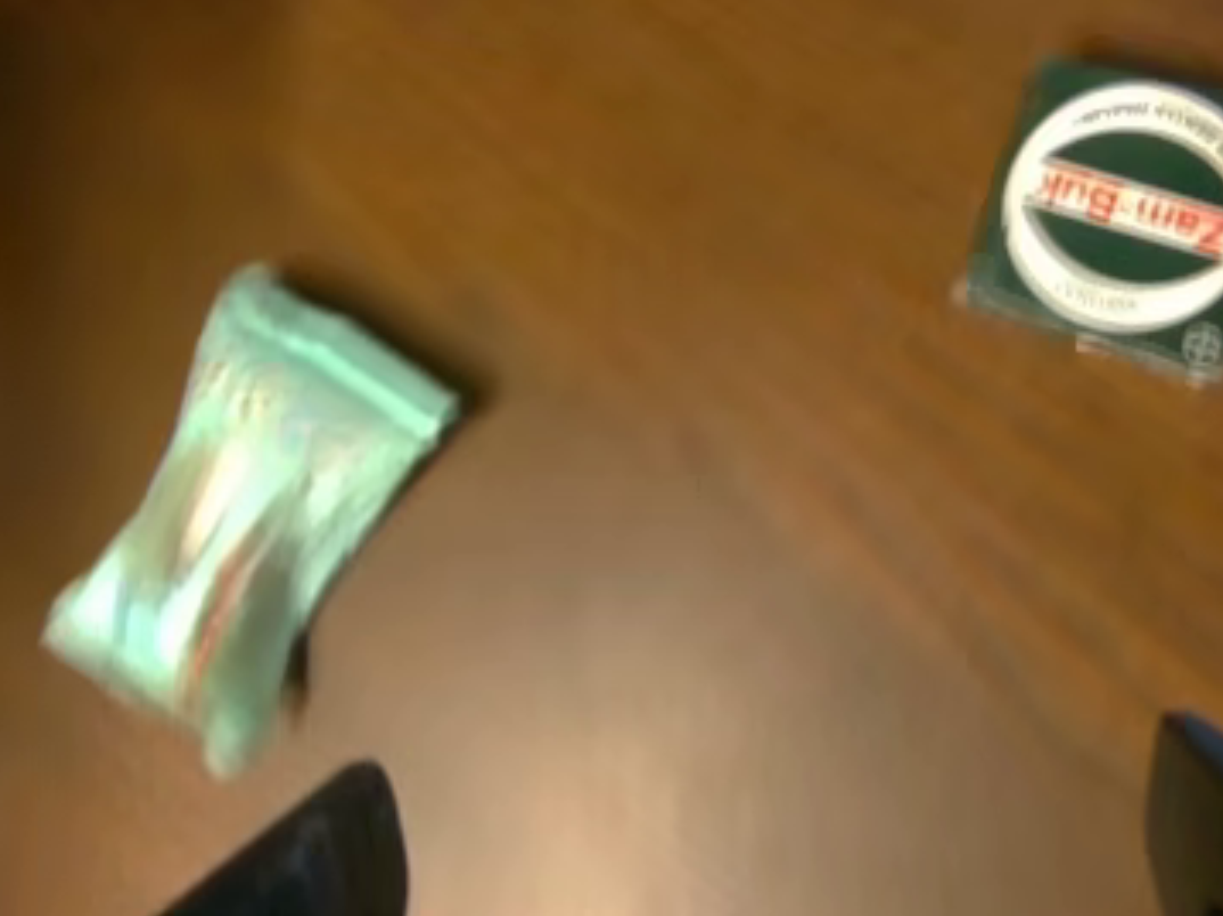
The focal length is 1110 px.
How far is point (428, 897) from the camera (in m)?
0.316
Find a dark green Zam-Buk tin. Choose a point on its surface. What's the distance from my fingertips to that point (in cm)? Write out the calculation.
Where the fingertips would meet: at (736, 833), depth ≈ 9.5 cm
Dark green Zam-Buk tin: at (1152, 162), depth ≈ 25.1 cm
Ahead = object depth − fingertip depth = 25.1 − 9.5 = 15.6 cm
Right of the fingertips ≈ 9.5 cm
Down from the fingertips ≈ -9.5 cm
Total distance = √(ahead² + right² + down²) = √(15.6² + 9.5² + (-9.5)²) = 20.6 cm
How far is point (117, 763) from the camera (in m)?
0.348
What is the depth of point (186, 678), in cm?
30.4
